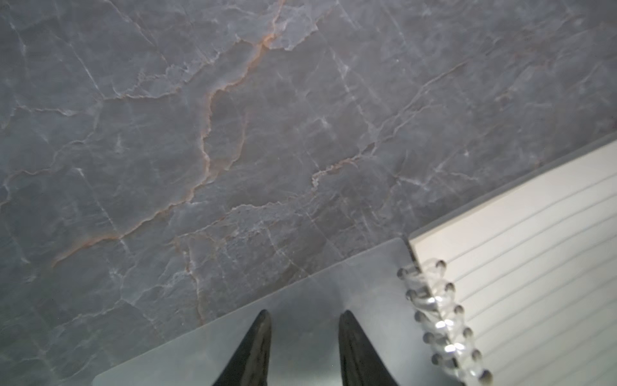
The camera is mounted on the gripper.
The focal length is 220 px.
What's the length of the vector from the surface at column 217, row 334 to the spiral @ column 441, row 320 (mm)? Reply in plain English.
Roughly 99 millimetres.
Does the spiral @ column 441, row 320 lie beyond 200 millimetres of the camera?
no
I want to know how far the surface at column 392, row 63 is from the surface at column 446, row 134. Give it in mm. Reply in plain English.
Straight line: 41 millimetres.
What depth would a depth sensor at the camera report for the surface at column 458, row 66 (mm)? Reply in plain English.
106 millimetres or so.
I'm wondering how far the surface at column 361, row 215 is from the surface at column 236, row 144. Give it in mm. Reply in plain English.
Estimated: 66 millimetres.
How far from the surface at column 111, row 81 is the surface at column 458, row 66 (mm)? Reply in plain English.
167 millimetres
